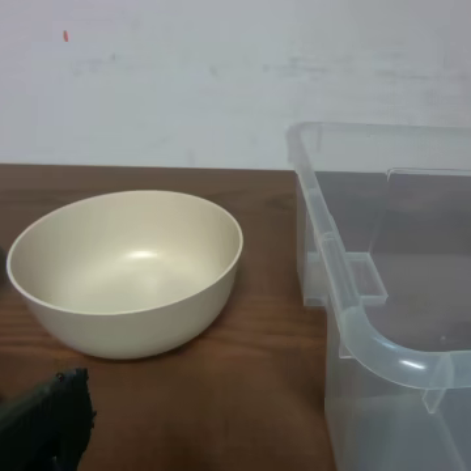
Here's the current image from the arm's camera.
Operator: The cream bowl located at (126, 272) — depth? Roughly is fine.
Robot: about 37 cm
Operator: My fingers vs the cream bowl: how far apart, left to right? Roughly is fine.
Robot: left by 14 cm
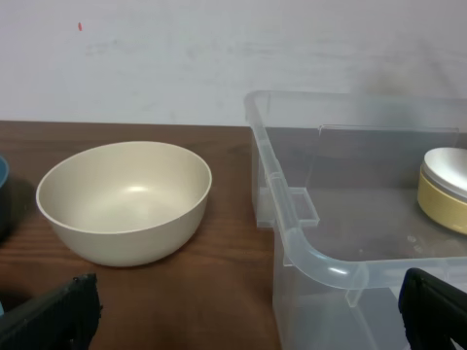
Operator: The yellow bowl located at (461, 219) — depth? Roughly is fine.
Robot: about 34 cm
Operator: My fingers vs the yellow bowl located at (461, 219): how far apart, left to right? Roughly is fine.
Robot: right by 24 cm
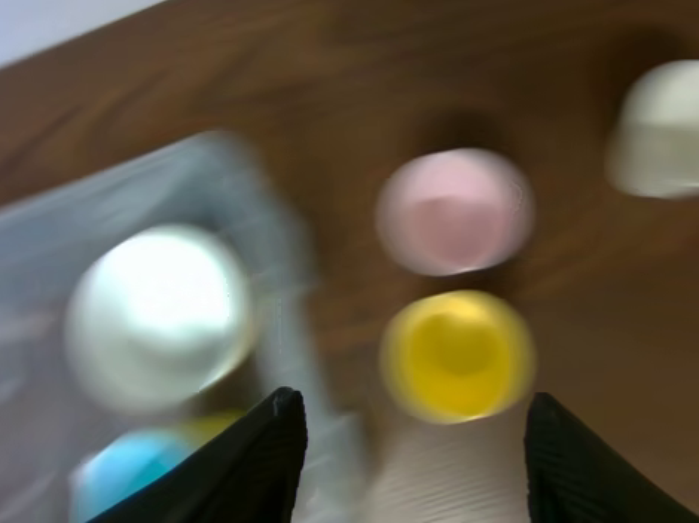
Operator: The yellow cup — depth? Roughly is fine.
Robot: about 32 cm
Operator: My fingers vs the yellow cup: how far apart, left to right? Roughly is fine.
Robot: right by 3 cm
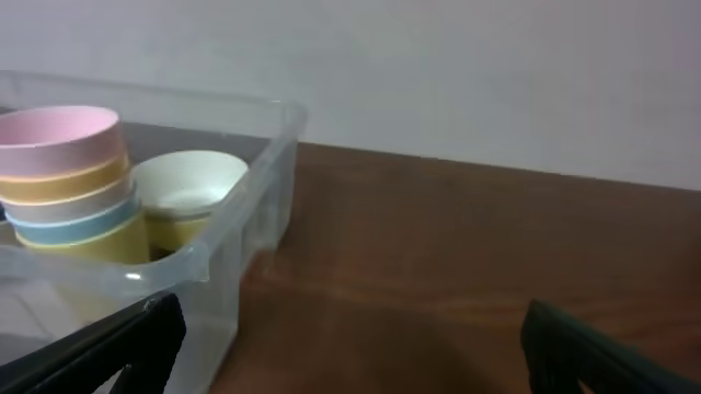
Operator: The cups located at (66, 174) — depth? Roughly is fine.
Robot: about 20 cm
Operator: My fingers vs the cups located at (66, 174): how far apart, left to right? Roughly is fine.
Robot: left by 16 cm
